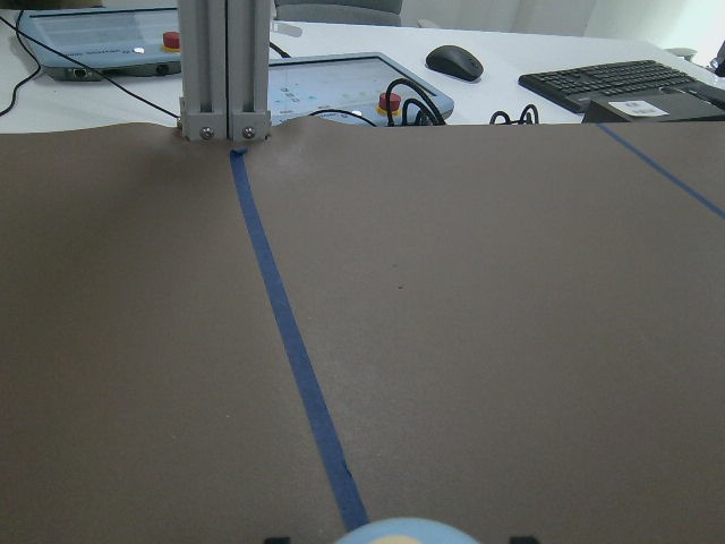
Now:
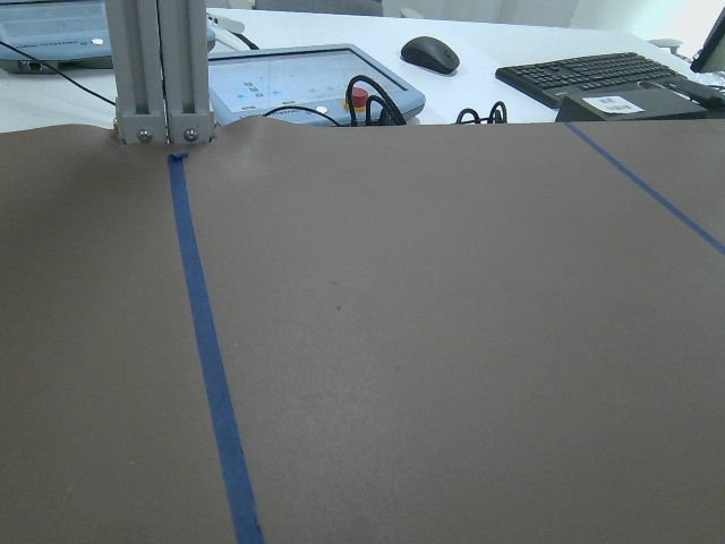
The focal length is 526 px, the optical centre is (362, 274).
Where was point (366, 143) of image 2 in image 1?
[411, 141]
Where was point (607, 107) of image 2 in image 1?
[633, 110]
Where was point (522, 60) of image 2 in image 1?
[543, 68]
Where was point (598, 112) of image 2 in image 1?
[625, 115]
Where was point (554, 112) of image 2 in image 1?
[579, 116]
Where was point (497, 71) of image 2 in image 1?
[521, 78]
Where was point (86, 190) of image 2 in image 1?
[157, 182]
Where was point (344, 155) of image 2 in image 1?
[390, 152]
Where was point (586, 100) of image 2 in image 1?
[611, 104]
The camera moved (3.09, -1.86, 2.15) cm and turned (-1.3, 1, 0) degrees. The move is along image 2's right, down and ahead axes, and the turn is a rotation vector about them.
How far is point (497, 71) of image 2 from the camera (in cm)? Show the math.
Match in image 1: (521, 78)
Lens distortion: small
With the camera's turn undone = (521, 78) rotated by (1.3, -1, 0) degrees = (512, 65)
Shift in x = 512 - 497 = 15 px
Pixels from centre = 512 - 362 = 150 px
Depth = (focal length * move right - pixels from centre * move ahead) / shift = (526 * 3.09 - 150 * 2.15) / 15 = (1625.34 - 322.5) / 15 = 1302.84 / 15 = 86.9 cm
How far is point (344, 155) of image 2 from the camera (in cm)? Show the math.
Match in image 1: (390, 152)
Lens distortion: small
With the camera's turn undone = (390, 152) rotated by (1.3, -1, 0) degrees = (381, 139)
Shift in x = 381 - 344 = 37 px
Pixels from centre = 381 - 362 = 19 px
Depth = (focal length * move right - pixels from centre * move ahead) / shift = (526 * 3.09 - 19 * 2.15) / 37 = (1625.34 - 40.85) / 37 = 1584.49 / 37 = 42.8 cm
